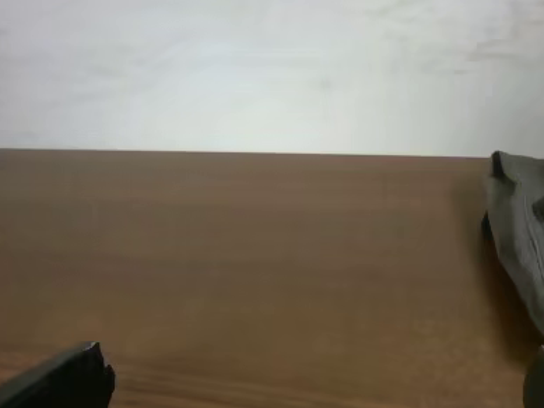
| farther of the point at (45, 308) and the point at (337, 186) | The point at (337, 186) |
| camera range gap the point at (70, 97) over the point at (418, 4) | 0.17 m |
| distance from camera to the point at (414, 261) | 0.40 m |
